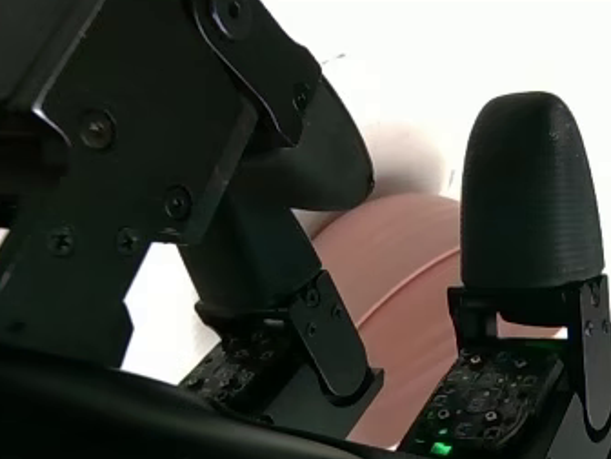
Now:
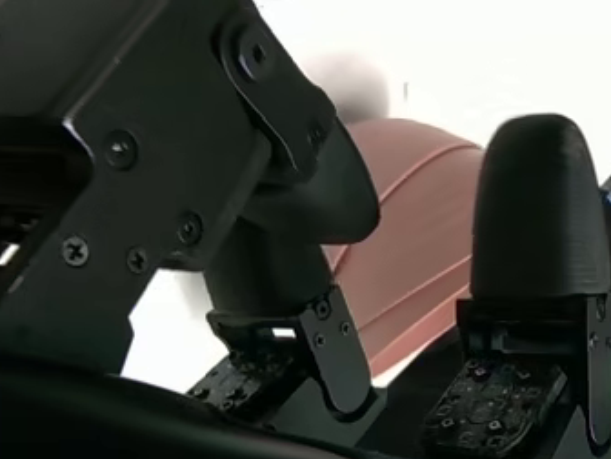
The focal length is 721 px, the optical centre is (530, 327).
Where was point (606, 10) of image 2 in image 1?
out of view
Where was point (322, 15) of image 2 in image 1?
[386, 83]
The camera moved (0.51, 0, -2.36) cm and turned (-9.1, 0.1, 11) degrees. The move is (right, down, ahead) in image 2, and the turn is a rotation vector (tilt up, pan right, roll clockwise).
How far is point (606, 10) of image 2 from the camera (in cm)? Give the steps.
Match in image 1: out of view, so can't triangulate
Depth by eye ~ 50.5 cm
